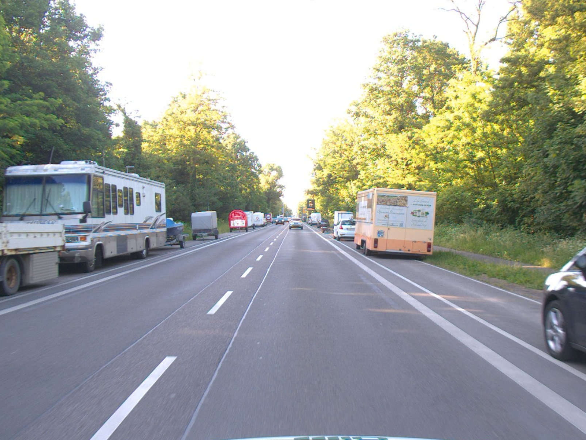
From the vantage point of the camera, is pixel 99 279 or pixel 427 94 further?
pixel 427 94

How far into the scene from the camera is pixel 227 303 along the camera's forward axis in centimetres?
1059

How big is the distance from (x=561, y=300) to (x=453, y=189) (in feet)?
107

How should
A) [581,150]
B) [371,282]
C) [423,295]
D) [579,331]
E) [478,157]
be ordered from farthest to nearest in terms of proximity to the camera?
[478,157]
[581,150]
[371,282]
[423,295]
[579,331]

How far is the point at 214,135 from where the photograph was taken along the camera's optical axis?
77737mm

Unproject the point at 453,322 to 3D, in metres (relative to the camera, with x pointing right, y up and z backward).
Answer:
(2.42, -1.48, -8.87)

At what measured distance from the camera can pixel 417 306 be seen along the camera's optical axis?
1042 cm

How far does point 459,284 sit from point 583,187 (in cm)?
679

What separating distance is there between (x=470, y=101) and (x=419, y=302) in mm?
24840

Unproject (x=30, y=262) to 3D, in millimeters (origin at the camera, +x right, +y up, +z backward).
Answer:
(-5828, -905, -13329)

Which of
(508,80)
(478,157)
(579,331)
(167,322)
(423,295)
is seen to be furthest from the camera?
(478,157)

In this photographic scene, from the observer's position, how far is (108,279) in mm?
15432

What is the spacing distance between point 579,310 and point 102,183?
15.5 m

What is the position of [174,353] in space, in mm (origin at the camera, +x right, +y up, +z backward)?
(-1336, -1432, -6731)

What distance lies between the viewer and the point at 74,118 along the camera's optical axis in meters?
39.3

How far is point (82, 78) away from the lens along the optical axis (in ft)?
128

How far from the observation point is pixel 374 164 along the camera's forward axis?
62.9 metres

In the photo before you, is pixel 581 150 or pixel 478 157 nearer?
pixel 581 150

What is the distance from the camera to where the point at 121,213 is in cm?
2033

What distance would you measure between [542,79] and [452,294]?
15618mm

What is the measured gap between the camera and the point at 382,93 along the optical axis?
6212cm

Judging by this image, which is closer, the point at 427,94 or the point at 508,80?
the point at 508,80

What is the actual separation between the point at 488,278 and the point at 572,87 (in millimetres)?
7805
